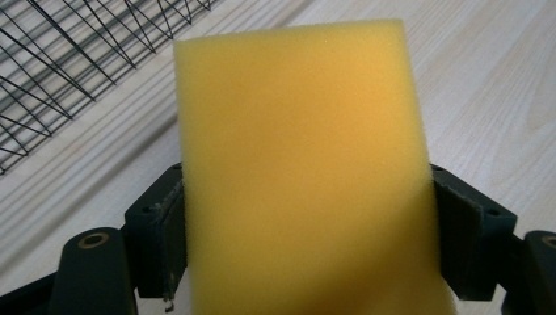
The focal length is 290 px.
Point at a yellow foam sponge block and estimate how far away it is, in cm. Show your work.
Position in the image: (304, 171)
Edges: (184, 185), (429, 166)
Span in pixels = sqrt((429 - 184)**2 + (185 - 166)**2) = 246 px
True span ~ 7.0 cm
Depth = focal length * true span / span in pixels = 290 * 7.0 / 246 = 8.3 cm
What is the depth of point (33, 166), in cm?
13.9
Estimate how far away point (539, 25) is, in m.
0.181
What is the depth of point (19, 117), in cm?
14.3
